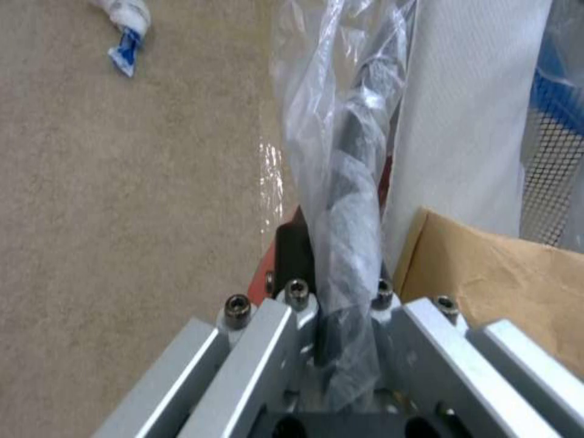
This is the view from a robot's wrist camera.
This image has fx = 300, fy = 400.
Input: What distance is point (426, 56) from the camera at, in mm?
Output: 95
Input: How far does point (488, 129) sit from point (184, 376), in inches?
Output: 4.9
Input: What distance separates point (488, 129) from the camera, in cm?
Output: 11.6
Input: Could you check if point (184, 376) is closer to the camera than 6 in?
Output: yep
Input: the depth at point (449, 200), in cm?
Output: 11.7
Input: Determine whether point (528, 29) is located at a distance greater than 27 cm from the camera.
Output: nope
